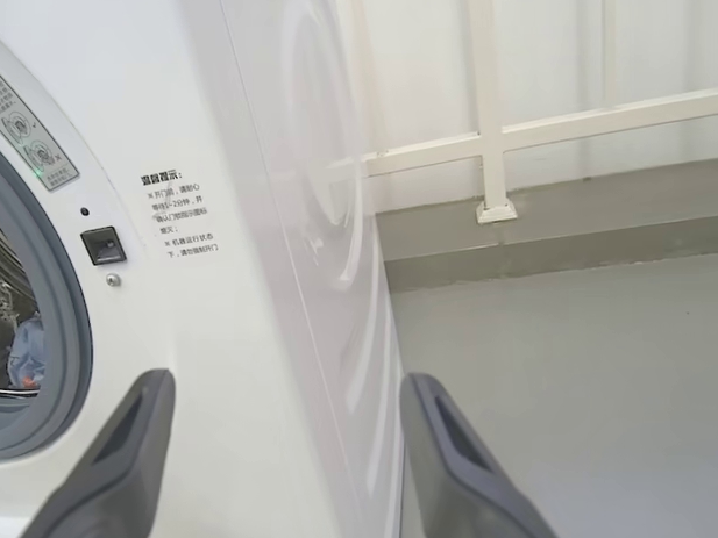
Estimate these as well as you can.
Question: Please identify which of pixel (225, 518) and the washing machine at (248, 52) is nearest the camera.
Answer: the washing machine at (248, 52)

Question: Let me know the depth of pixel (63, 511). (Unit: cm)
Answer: ~6.7 centimetres

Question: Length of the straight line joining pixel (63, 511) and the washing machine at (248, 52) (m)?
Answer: ~0.274 metres

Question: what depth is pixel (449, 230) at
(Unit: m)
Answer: ~1.133 metres

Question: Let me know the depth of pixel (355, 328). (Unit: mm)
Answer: ~506 millimetres

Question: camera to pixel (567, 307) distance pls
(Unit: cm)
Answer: ~97.3 centimetres

